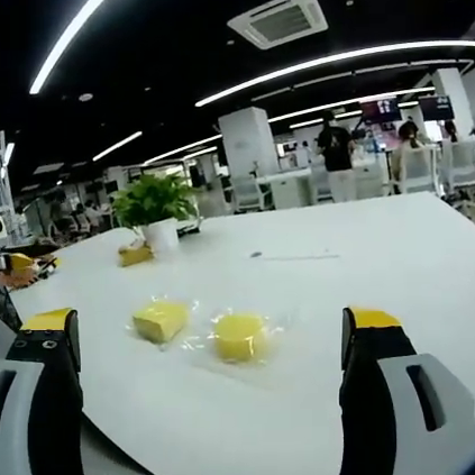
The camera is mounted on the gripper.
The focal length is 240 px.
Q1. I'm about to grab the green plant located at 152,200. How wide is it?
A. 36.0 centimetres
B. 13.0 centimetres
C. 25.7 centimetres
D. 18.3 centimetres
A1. D

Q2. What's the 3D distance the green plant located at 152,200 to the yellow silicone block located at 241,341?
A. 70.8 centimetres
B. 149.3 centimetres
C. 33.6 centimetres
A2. A

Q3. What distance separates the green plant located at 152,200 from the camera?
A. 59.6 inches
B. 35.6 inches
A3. B

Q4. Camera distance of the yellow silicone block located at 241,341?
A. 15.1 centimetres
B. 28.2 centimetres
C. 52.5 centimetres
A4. B

